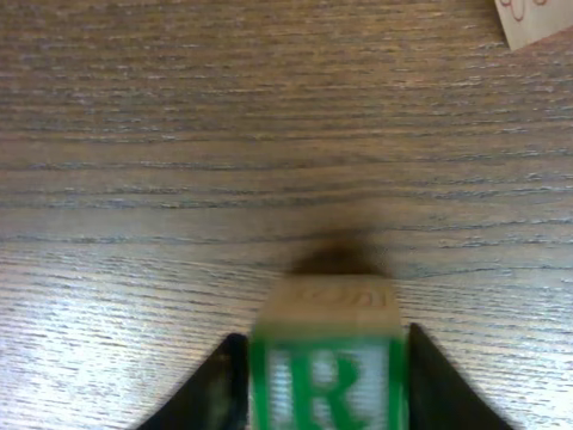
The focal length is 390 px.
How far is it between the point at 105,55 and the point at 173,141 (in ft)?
0.09

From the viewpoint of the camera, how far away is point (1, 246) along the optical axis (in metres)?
0.12

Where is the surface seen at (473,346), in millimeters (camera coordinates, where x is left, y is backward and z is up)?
(-52, -104, -37)

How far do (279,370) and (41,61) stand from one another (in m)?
0.10

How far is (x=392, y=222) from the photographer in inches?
3.96

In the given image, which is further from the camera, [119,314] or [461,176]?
[119,314]

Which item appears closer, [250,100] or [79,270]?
[250,100]

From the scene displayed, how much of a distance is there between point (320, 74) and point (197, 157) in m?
0.04

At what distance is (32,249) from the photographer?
0.12 metres

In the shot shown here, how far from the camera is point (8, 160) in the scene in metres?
0.12

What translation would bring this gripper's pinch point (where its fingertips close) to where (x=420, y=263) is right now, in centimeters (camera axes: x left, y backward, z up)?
(-3.0, -0.6, 2.1)

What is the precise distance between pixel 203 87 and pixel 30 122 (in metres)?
0.05

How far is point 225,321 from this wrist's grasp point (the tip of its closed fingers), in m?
0.03

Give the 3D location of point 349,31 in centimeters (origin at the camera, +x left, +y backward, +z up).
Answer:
(-1.5, -9.3, 4.4)

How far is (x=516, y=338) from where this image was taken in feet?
0.33

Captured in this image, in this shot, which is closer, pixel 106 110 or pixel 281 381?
pixel 281 381

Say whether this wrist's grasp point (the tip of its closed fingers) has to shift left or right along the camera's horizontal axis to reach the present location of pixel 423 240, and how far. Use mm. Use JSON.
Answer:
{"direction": "right", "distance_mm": 30}

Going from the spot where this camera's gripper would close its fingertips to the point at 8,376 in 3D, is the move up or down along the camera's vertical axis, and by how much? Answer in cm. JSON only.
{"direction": "down", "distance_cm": 2.0}

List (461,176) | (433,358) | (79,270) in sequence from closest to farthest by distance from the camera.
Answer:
(433,358), (461,176), (79,270)

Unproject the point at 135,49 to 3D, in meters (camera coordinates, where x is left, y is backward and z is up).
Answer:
(0.039, -0.104, 0.043)

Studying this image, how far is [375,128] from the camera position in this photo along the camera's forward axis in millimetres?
96

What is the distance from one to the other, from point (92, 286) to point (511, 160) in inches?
4.86

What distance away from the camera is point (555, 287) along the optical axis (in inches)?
3.78

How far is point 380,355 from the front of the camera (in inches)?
2.97

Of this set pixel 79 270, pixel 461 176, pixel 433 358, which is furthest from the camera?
pixel 79 270

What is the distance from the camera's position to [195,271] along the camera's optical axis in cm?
11.4

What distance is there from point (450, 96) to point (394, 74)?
0.048ft
